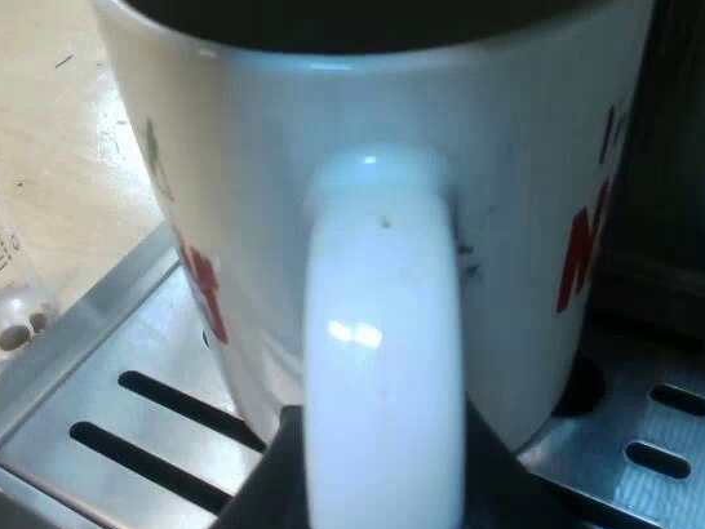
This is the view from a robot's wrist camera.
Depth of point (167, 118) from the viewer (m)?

0.110 metres.

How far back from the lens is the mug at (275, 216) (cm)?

11.1 centimetres.

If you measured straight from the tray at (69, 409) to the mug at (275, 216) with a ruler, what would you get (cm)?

9.6 centimetres.

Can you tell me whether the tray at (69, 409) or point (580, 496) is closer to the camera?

Point (580, 496).

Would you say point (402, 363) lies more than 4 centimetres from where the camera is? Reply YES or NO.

YES.

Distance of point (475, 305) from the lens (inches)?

4.9 inches.

